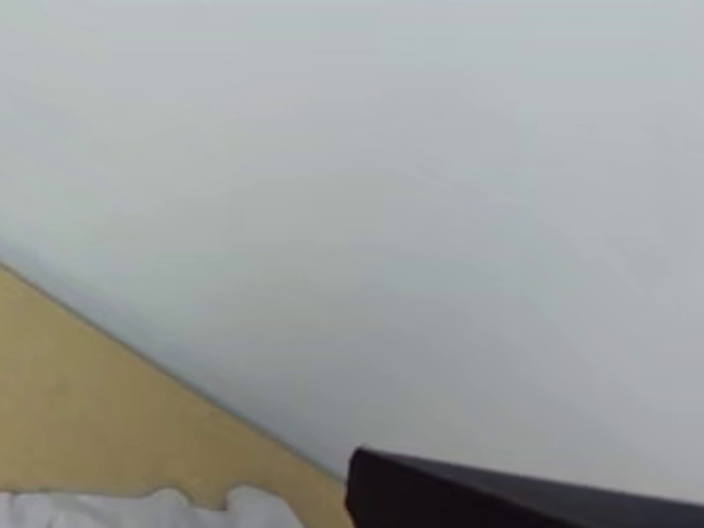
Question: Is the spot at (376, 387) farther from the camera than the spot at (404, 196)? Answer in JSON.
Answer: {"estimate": true}

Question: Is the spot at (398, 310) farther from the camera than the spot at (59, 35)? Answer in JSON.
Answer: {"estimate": true}

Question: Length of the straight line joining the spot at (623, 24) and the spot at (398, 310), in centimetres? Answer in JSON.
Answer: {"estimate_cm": 25.4}

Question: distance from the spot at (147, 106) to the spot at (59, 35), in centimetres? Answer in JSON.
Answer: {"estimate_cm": 7.0}

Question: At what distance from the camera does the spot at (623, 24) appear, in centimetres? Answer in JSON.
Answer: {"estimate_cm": 41.7}

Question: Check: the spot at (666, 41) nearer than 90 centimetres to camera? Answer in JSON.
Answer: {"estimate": true}

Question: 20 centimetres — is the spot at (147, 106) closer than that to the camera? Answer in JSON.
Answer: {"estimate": false}

